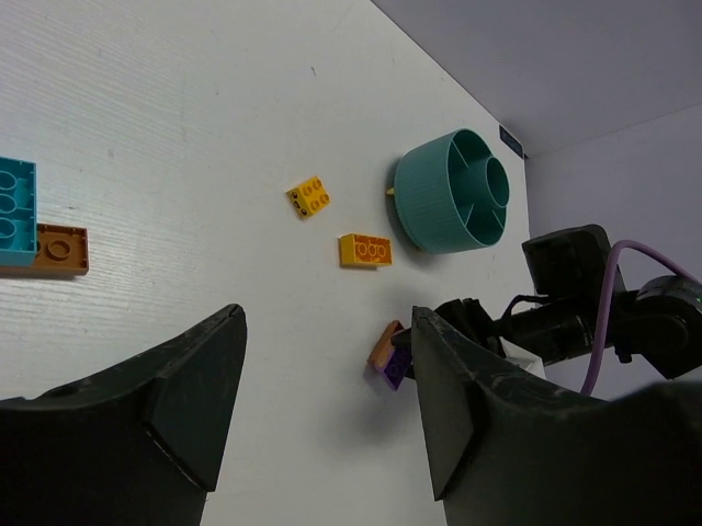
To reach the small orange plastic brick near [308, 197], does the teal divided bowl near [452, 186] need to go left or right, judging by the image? Left
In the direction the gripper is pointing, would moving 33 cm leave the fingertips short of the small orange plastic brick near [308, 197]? No
